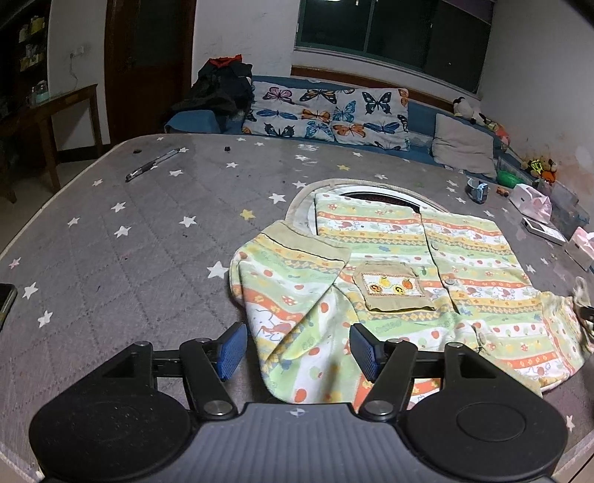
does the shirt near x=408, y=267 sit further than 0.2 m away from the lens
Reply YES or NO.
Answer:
YES
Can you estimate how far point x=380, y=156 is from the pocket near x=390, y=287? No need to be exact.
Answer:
The distance is about 0.45 m.
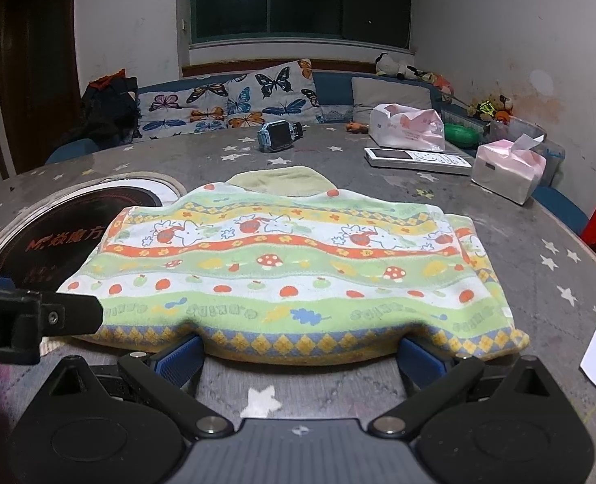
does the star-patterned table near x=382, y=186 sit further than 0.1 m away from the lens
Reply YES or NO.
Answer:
YES
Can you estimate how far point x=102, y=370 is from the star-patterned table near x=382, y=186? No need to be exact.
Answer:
The distance is about 0.32 m.
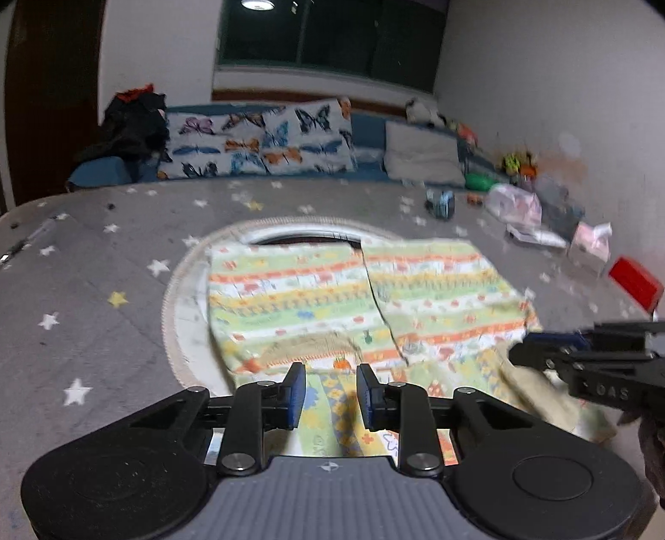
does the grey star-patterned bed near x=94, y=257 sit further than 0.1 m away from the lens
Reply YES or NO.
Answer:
YES
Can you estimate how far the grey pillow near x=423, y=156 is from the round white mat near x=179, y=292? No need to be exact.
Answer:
The distance is about 2.14 m.
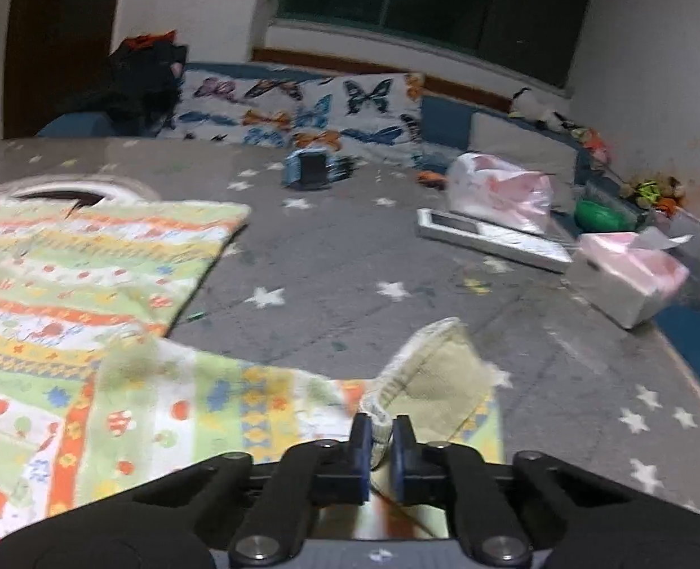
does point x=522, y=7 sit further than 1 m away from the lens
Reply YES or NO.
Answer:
YES
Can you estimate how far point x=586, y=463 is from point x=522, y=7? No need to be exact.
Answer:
The distance is about 3.18 m.
